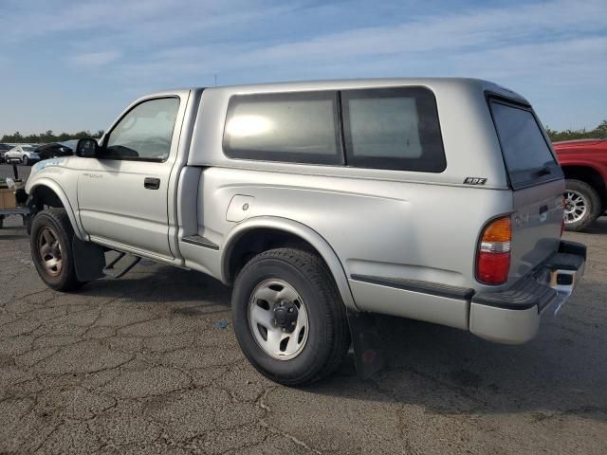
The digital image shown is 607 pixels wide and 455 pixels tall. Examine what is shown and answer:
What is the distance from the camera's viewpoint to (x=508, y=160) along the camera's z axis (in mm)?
2617

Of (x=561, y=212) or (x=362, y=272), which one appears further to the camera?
(x=561, y=212)

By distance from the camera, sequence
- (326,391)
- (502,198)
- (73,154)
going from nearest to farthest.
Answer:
(502,198), (326,391), (73,154)

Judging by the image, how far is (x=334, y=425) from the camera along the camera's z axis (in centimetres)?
266

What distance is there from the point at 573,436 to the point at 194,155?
2810 millimetres

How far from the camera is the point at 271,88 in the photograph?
3.32 metres

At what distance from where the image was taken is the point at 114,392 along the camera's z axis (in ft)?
9.75

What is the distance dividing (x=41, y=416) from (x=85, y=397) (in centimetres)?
25

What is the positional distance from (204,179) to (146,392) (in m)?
1.41

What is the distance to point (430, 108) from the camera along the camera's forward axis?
2617mm

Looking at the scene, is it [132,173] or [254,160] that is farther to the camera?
[132,173]

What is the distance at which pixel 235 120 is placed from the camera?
11.3ft

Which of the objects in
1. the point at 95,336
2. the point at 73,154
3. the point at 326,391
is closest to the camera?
the point at 326,391

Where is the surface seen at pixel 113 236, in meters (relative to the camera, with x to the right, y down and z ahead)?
(-1.58, 0.07, 4.21)

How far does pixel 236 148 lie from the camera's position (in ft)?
11.2

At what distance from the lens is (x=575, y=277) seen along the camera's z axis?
307 cm

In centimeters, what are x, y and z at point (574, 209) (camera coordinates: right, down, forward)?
(404, -26, 758)

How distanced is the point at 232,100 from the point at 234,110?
80mm

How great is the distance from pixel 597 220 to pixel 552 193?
7.15m

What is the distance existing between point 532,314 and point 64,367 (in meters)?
2.83

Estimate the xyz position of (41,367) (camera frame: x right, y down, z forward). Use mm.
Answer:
(-1711, 913, 3314)

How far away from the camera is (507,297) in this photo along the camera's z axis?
240 cm

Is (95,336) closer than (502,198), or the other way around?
(502,198)
